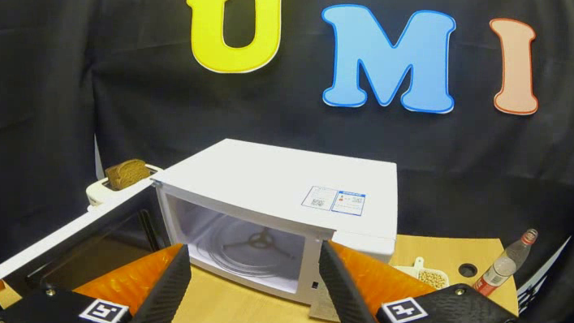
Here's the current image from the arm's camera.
Next: the spot at pixel column 163, row 213 or the spot at pixel column 145, row 170, which is closer to the camera? Answer in JSON.
=> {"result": "spot at pixel column 163, row 213"}
From the viewpoint of this shot, is the spot at pixel column 297, row 23 under 0.4m away? Answer in JSON.
=> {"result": false}
What's the camera's distance to the spot at pixel column 356, row 140 (m)? Answer in JSON.
=> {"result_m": 0.629}
depth of the spot at pixel column 299, row 57
[m] Answer in JSON.
=> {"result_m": 0.589}
Which of the spot at pixel column 101, row 54 and the spot at pixel column 267, row 304 is at the greater distance from the camera? Answer in JSON.
=> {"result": "spot at pixel column 101, row 54"}
